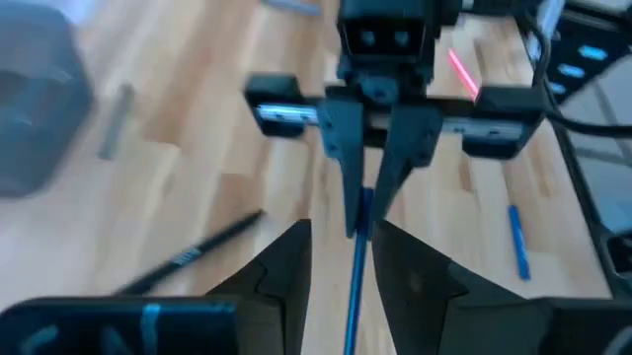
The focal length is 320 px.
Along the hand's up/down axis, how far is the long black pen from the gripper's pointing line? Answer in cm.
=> Down: 9.8 centimeters.
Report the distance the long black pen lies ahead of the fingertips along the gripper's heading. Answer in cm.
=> 10.0 centimeters.
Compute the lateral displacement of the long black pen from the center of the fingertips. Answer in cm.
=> Left: 13.9 centimeters.
